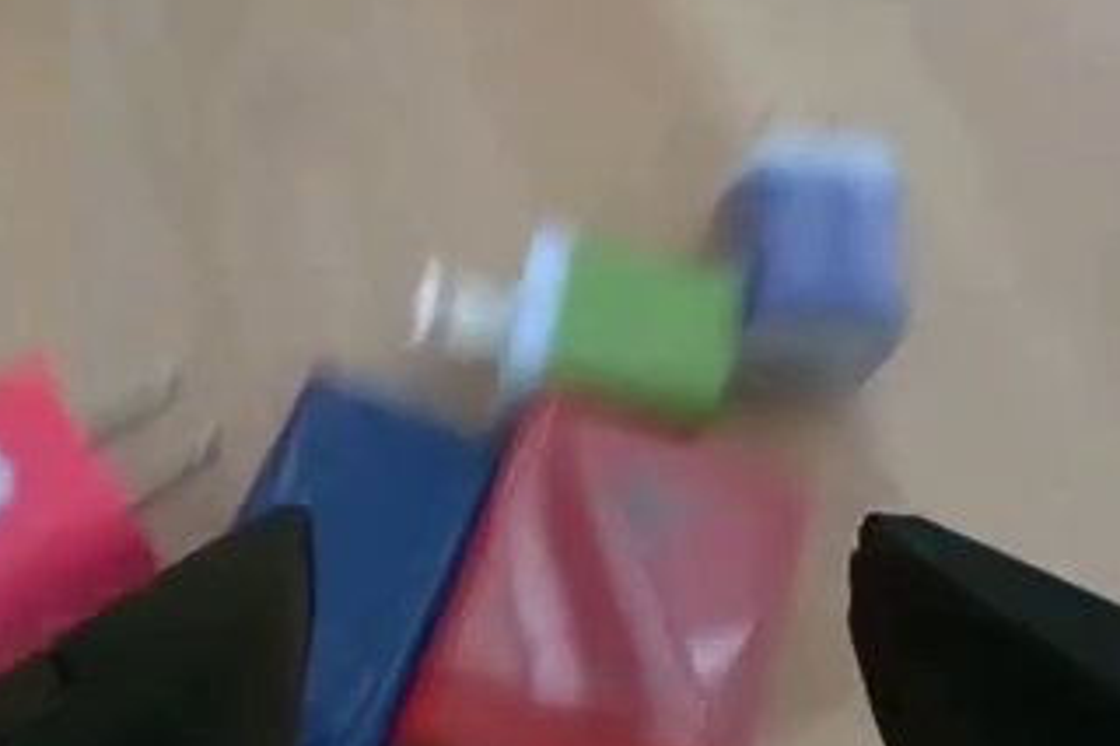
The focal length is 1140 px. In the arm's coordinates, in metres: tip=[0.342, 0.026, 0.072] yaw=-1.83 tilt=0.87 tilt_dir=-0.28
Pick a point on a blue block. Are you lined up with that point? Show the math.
Blue block: at (376, 579)
Where the gripper would land if it went straight down: (539, 667)
Offset right in the picture ≈ -0.022 m
Offset up in the picture ≈ 0.014 m
Picture right, in the arm's axes = (cos(yaw), sin(yaw)) = (cos(-1.83), sin(-1.83)) = (-0.256, -0.967)
Picture up, in the arm's axes = (-sin(yaw), cos(yaw)) = (0.967, -0.256)
Move = offset right × picture right + offset up × picture up = -0.022 × (-0.256, -0.967) + 0.014 × (0.967, -0.256) = (0.019, 0.018) m
New position = tip + move = (0.342, 0.026) + (0.019, 0.018) = (0.361, 0.044) m
Distance to move = √(0.019² + 0.018²) = 0.026 m
Lined up (within 0.02 m)? 0.026 ≥ 0.02, so no
